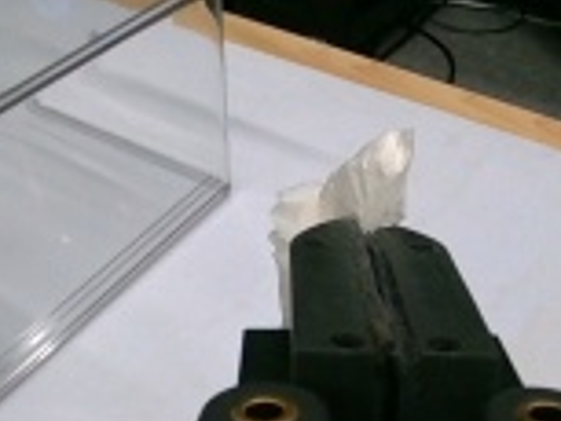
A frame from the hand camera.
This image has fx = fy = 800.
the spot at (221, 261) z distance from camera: 35.0 cm.
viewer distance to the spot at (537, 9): 190.7 cm.
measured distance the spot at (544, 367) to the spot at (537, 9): 176.3 cm.
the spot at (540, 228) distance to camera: 36.8 cm.
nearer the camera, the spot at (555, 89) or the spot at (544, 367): The spot at (544, 367).
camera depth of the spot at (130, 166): 31.0 cm.
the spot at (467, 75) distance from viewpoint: 174.5 cm.
